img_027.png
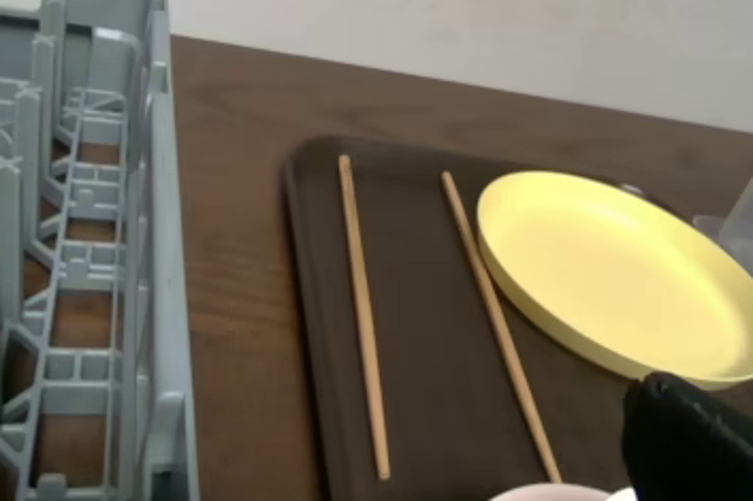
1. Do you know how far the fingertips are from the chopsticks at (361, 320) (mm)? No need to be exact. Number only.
258
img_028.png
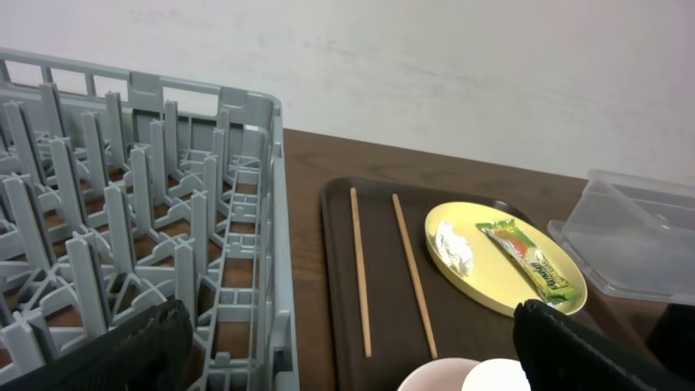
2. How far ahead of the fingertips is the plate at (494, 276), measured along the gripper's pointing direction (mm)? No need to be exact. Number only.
236
